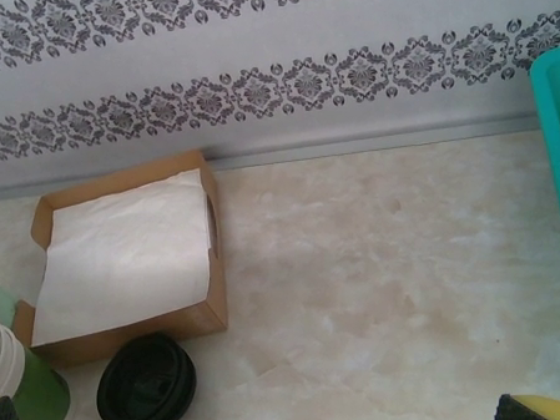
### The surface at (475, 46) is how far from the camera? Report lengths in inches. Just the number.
20.2

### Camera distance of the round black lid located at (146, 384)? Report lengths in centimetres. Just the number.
43.5

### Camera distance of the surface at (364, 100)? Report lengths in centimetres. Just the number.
57.1

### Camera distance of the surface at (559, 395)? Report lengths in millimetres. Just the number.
371

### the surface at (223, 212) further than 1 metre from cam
No

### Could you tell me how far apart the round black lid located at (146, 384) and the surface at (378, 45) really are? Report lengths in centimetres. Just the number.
40.5

